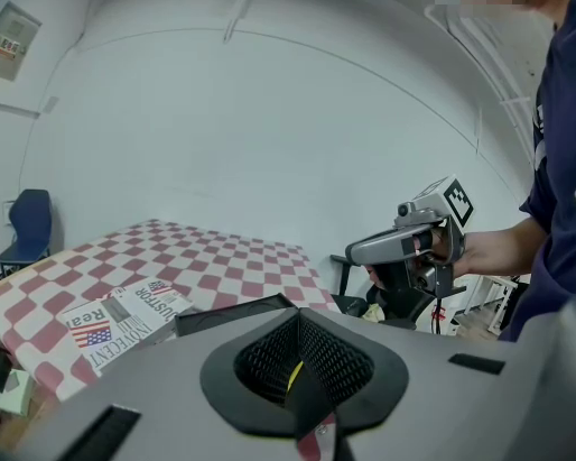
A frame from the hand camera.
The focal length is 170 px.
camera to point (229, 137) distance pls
Seen from the camera, point (229, 137) lies at a depth of 89.9 cm.

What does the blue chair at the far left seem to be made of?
Probably plastic

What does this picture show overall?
A wide-angle view from a gripper over a table with a red-and-white checked cloth and printed papers, with a person at the right holding another gripper-like device in front of a plain white wall.

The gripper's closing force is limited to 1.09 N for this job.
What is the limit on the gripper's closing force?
1.09 N

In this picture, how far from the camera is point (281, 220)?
The camera depth at point (281, 220) is 105.8 cm.

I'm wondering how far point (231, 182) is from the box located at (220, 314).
The 3D distance between the box located at (220, 314) and point (231, 182) comes to 82.8 cm.

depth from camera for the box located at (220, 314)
From the lens, the box located at (220, 314) is about 30.4 cm away.

